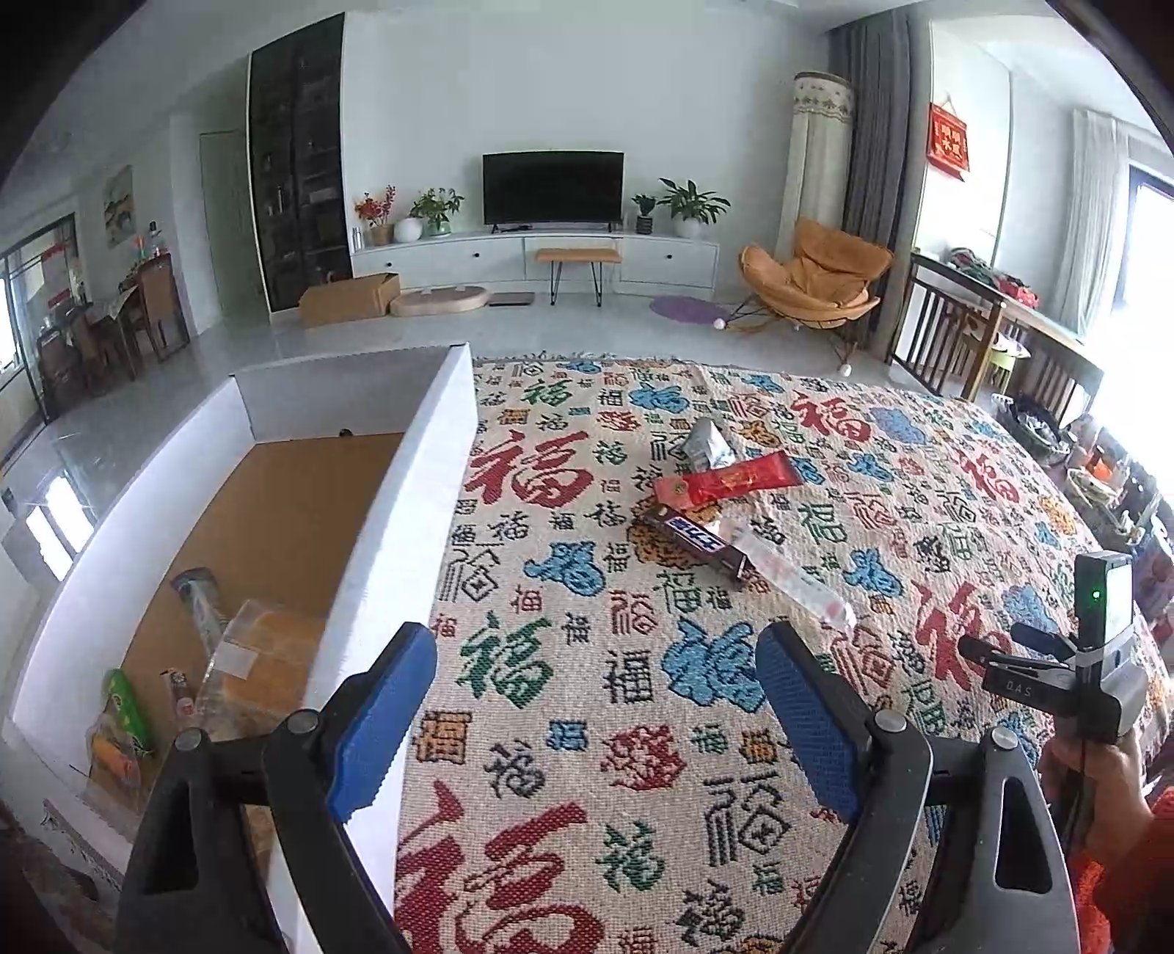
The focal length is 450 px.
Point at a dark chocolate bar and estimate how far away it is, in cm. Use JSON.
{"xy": [674, 525], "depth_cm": 35.6}
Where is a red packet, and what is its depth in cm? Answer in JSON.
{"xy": [772, 472], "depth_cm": 39.2}
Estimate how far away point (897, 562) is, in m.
0.353
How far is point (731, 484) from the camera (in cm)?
38.6
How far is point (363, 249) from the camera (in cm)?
236.0
